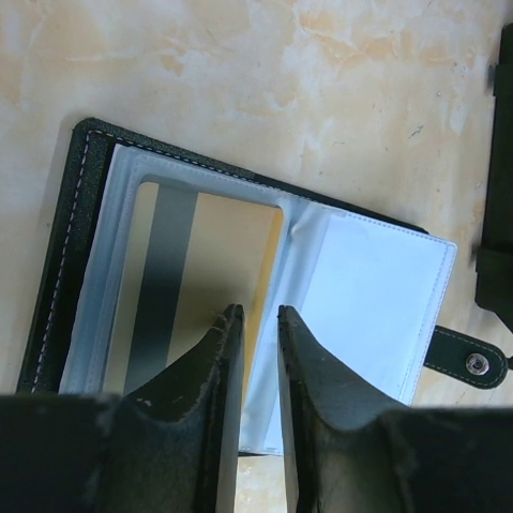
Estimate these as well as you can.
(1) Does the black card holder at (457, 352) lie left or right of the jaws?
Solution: right
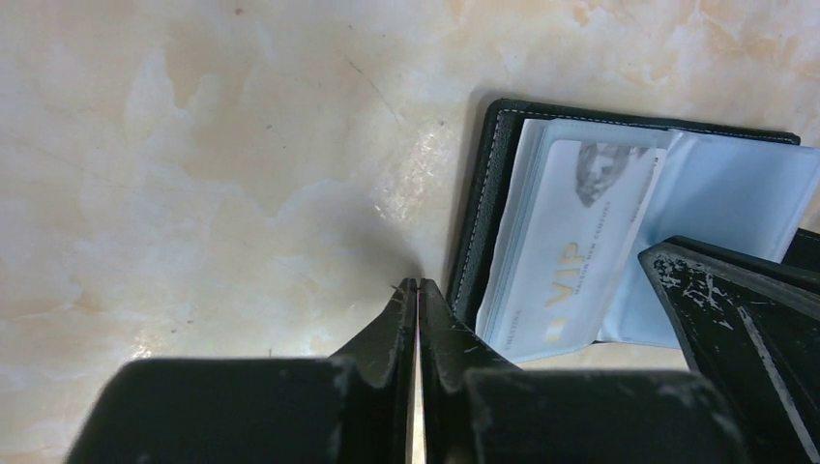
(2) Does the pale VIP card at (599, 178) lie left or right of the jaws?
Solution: right
